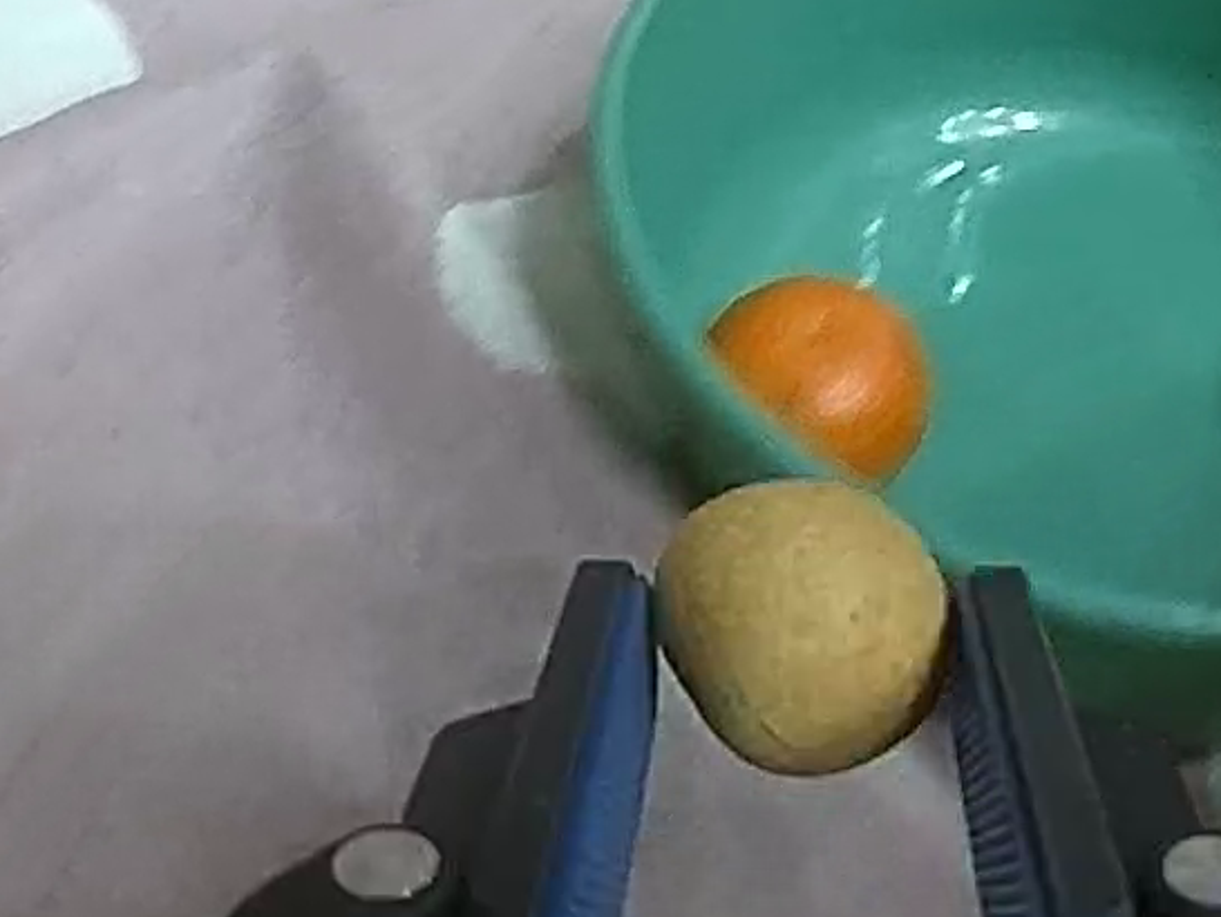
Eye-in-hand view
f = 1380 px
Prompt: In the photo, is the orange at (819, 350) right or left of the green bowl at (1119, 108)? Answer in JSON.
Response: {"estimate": "left"}

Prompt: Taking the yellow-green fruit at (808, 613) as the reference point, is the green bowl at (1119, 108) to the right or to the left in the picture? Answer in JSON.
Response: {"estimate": "right"}

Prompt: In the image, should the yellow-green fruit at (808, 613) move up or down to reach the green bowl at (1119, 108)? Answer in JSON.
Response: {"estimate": "up"}

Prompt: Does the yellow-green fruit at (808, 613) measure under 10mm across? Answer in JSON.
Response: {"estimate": false}

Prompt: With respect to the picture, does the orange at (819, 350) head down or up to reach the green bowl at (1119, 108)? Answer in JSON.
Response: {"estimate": "up"}

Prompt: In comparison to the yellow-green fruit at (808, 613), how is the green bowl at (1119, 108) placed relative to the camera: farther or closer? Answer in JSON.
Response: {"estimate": "farther"}

